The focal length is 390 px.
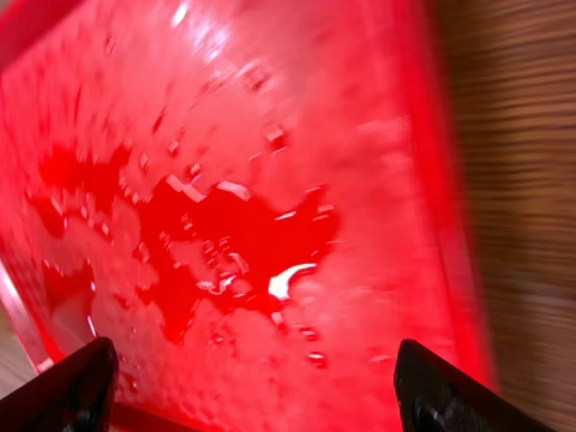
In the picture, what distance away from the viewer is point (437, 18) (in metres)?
0.115

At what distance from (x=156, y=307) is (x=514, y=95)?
211 mm

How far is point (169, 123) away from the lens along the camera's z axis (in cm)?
17.6

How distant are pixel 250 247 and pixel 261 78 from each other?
0.246 feet

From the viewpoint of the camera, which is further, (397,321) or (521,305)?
(397,321)

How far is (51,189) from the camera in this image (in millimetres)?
249

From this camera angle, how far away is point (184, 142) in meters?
0.176

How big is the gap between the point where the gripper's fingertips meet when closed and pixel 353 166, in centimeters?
7.7

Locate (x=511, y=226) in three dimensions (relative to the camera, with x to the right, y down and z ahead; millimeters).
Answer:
(69, 3, 126)

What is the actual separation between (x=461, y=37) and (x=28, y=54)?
0.729 feet

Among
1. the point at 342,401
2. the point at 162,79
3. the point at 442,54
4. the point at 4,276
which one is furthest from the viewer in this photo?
the point at 4,276

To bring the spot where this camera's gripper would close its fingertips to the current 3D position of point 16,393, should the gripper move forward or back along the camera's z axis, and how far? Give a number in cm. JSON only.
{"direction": "back", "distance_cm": 3.3}

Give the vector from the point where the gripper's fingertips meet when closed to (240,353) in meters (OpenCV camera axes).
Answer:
(-0.018, 0.041, 0.118)

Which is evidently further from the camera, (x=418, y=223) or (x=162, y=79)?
(x=162, y=79)

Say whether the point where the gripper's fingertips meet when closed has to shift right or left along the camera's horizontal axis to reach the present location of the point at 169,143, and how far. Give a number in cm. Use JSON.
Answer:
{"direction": "left", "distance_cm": 4.8}

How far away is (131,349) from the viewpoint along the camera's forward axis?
0.900 ft

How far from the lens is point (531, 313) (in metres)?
0.134

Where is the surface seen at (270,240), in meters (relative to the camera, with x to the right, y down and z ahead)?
(-0.008, 0.011, 0.172)

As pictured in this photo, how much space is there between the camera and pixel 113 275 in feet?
0.817

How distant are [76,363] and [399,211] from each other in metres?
0.108

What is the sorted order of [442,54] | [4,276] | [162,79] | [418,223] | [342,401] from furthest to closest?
[4,276]
[342,401]
[162,79]
[418,223]
[442,54]

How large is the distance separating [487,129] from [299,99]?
0.201ft

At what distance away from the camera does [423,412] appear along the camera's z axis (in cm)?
8.3

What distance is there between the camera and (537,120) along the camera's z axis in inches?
4.47

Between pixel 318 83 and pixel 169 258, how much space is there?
0.422 ft

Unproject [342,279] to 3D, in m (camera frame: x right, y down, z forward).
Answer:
(0.022, 0.026, 0.162)
